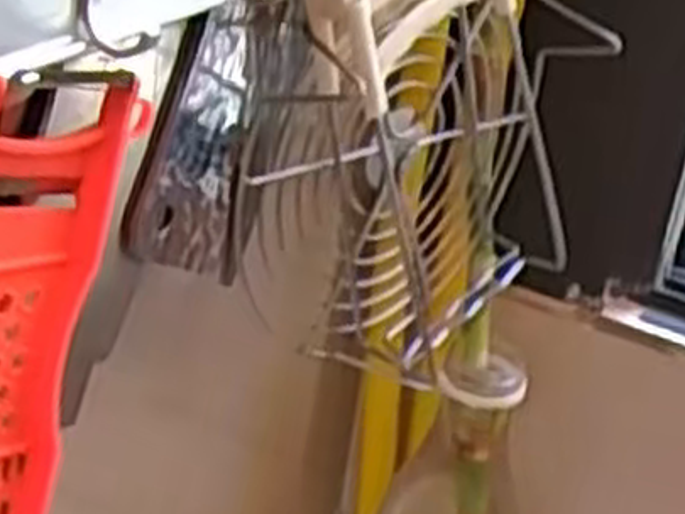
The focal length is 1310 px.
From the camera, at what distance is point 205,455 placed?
2.016ft

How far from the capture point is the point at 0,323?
1.148 feet

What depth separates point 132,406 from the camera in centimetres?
55.1

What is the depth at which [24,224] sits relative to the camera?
34.3 cm

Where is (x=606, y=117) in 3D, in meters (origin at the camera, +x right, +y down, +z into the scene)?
(0.123, -0.066, 0.644)

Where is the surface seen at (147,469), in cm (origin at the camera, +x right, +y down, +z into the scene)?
(-8.6, 9.4, 57.4)

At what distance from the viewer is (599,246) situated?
66.5 centimetres

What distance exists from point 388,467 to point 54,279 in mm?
363

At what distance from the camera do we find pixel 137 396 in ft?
1.805

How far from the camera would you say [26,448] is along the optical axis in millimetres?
383

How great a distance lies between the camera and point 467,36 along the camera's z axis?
52.4cm

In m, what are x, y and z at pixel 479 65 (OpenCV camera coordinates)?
(0.055, -0.078, 0.545)

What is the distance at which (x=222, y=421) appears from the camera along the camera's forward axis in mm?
618
